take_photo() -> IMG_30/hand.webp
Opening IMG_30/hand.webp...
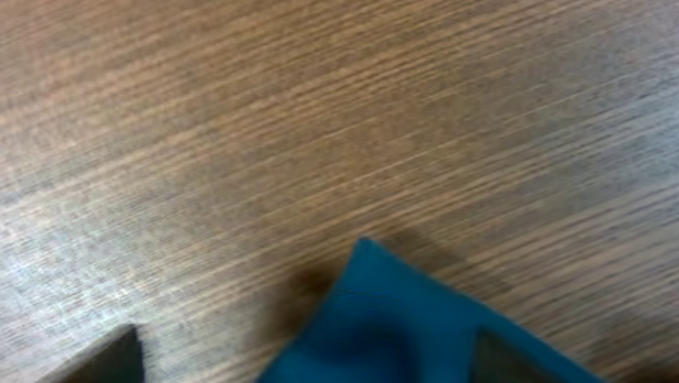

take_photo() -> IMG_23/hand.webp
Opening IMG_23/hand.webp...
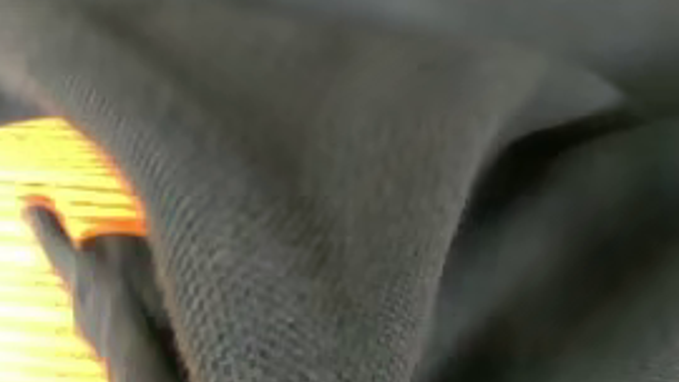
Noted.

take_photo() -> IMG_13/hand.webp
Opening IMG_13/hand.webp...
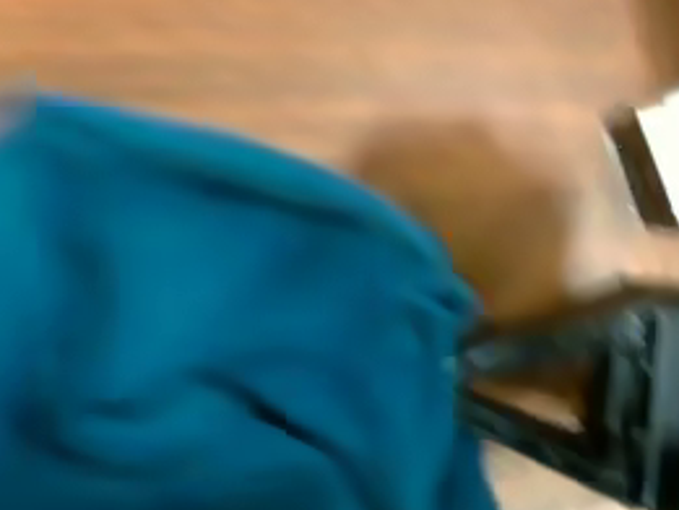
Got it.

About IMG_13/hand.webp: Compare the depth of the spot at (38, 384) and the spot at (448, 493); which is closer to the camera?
The spot at (38, 384).
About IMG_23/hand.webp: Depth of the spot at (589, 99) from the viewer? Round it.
Approx. 26 centimetres.
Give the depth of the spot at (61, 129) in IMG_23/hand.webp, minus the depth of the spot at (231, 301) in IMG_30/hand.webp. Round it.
10 centimetres.
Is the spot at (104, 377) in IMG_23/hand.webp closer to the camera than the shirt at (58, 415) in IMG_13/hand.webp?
No.
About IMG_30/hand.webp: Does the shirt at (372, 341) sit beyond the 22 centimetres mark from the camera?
No.
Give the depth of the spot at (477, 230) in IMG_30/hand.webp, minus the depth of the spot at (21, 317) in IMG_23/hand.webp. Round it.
-11 centimetres.
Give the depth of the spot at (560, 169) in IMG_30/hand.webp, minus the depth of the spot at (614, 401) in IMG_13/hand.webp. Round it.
-10 centimetres.
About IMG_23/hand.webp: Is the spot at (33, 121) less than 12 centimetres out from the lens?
No.
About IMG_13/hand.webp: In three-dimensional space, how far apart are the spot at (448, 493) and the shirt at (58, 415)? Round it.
Approx. 13 centimetres.
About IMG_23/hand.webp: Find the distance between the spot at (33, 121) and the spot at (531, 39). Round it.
Approx. 15 centimetres.
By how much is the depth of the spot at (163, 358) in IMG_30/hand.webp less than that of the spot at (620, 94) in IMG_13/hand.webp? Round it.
21 centimetres.
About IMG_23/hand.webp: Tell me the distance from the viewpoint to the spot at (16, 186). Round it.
Approx. 24 centimetres.
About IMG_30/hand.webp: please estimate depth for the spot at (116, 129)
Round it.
Approx. 14 centimetres.
